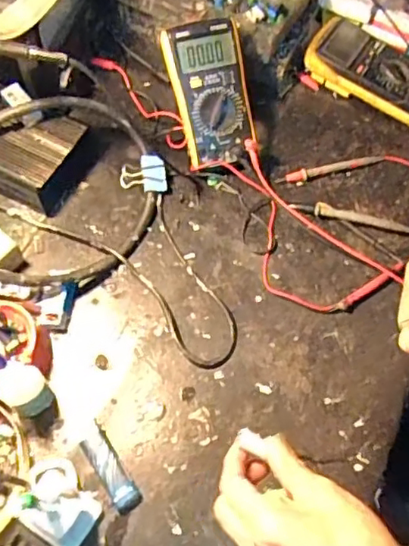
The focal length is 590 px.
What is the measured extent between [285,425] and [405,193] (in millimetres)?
312

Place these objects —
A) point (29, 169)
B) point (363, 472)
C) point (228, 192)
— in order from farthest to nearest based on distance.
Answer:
1. point (228, 192)
2. point (29, 169)
3. point (363, 472)

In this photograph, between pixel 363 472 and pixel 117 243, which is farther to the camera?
pixel 117 243

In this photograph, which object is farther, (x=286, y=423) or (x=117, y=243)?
(x=117, y=243)

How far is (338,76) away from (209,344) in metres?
0.379

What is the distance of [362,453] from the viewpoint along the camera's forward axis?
568mm

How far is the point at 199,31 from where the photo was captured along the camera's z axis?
639 mm

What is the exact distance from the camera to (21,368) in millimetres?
547

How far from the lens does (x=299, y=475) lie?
1.488 feet

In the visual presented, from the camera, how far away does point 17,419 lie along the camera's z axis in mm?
577

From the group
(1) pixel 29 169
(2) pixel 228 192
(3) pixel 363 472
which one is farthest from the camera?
(2) pixel 228 192

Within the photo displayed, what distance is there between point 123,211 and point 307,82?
12.14 inches

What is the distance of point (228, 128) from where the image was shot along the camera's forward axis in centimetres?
67.1

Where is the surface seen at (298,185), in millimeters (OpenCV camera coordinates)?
(114, -106, 695)

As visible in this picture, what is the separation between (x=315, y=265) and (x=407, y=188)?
6.26 inches

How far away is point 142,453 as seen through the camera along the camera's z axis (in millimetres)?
566

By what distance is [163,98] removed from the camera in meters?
0.756

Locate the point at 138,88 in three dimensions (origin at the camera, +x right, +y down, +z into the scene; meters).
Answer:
(-0.088, -0.248, 0.770)

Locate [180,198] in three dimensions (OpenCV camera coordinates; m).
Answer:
(-0.028, -0.088, 0.685)

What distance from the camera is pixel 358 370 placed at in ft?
1.985

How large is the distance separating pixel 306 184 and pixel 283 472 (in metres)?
0.354

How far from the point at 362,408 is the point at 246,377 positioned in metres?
0.117

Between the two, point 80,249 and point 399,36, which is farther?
point 399,36
